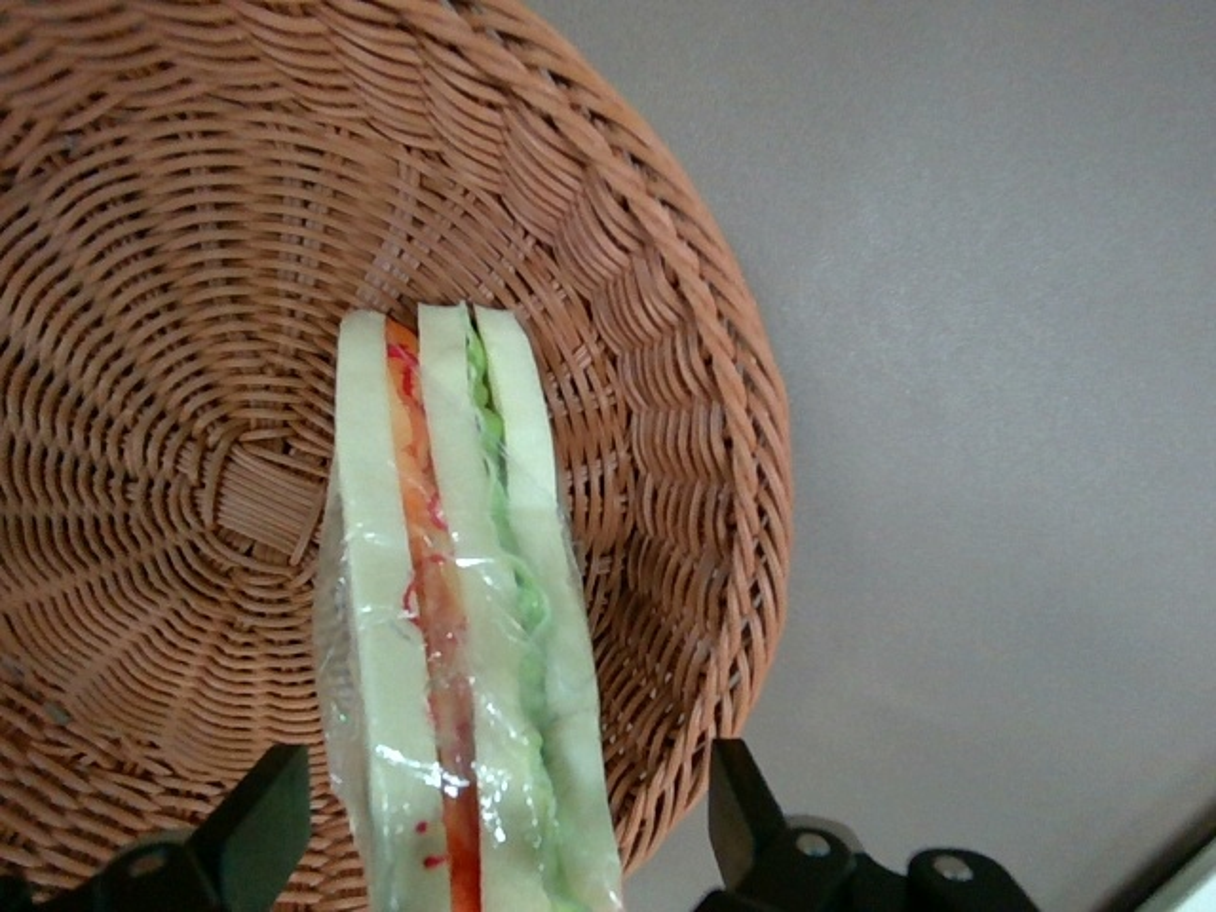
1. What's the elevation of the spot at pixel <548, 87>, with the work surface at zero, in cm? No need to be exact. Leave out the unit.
5
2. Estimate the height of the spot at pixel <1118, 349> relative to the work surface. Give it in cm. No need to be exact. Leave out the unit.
0
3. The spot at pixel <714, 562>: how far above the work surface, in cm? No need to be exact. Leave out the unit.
5
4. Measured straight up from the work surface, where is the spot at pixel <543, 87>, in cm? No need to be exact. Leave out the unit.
5
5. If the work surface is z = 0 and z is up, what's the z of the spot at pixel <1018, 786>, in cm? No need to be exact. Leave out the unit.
0
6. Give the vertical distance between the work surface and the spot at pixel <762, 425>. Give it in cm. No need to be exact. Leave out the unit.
5
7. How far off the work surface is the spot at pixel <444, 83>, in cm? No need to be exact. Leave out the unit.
3
